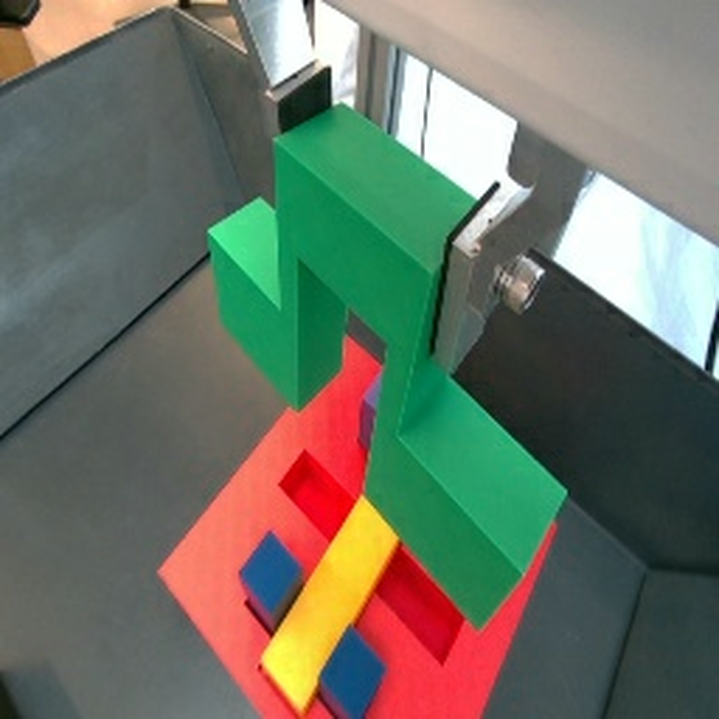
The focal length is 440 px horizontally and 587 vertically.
larger camera distance point (74, 153) or point (683, 450) = point (74, 153)
range offset point (467, 442) behind point (619, 99) (cm) = 9.2
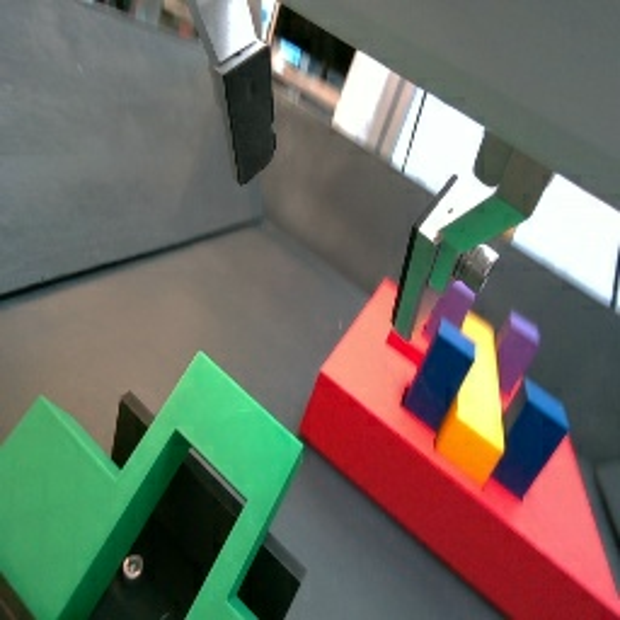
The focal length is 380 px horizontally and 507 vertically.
larger camera distance point (461, 468) or point (403, 141) = point (403, 141)
range offset point (257, 282) behind point (32, 27) (cm) = 13.7
